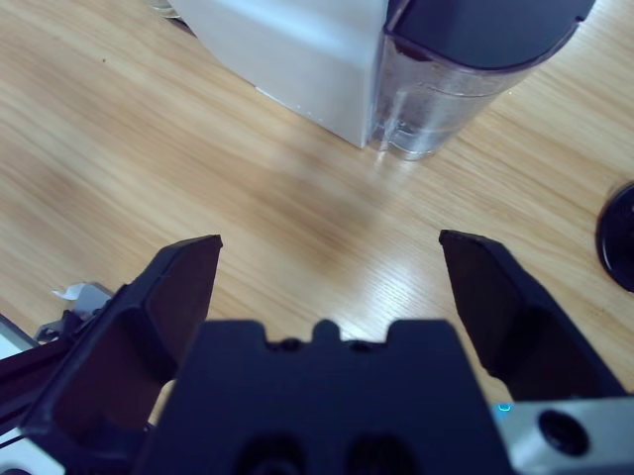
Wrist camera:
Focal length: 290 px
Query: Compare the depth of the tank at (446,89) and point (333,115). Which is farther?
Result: Point (333,115)
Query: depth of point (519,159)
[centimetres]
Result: 27.9 centimetres
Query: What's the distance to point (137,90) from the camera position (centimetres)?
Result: 31.1 centimetres
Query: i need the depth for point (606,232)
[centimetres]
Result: 26.8 centimetres
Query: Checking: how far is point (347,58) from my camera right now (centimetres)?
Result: 15.3 centimetres
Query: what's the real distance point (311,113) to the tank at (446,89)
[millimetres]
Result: 158 millimetres
